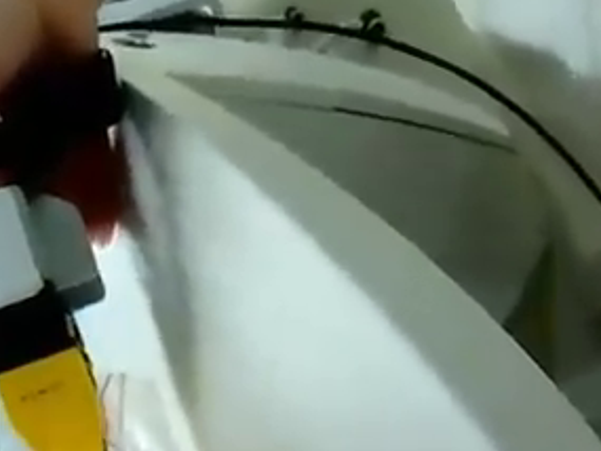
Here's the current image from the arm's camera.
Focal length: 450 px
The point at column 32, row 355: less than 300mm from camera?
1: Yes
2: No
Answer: 1
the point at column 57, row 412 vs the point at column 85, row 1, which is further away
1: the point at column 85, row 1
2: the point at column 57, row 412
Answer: 1
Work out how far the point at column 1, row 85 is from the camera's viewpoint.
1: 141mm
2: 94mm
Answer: 1
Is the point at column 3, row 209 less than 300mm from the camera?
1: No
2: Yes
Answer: 2
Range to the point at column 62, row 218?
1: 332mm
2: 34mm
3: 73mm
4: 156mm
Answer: 4
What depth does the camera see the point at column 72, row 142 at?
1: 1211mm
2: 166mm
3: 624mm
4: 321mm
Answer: 2
